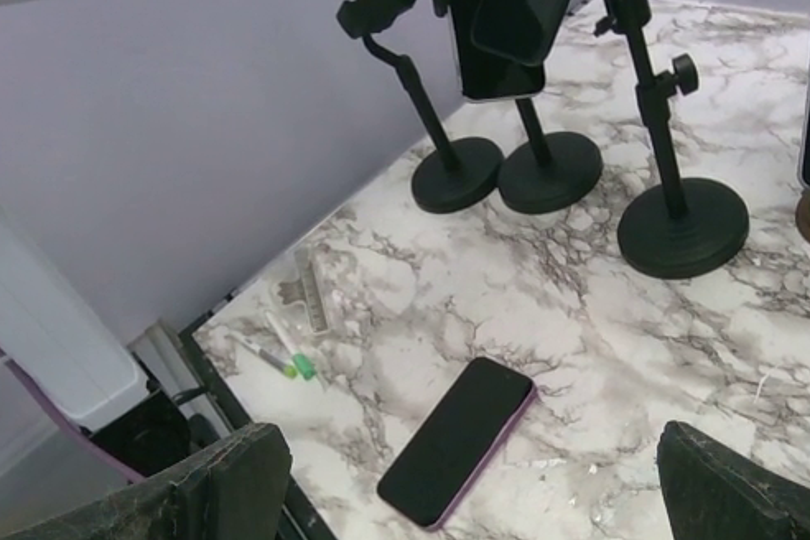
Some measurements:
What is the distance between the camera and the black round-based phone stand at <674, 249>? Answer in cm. 54.8cm
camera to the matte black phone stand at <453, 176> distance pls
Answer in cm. 71.9cm
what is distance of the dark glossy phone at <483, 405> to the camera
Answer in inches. 21.0in
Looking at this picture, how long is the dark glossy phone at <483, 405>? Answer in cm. 14.5cm
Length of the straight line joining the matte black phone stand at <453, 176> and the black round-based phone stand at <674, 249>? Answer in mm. 283mm
